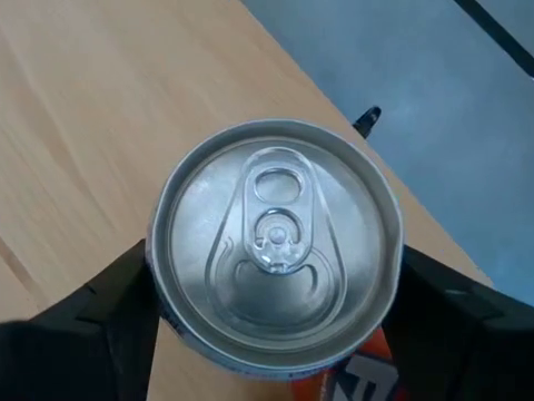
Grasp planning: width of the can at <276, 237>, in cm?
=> About 5.7cm, judging by the image.
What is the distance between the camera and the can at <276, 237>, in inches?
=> Approximately 3.2in.
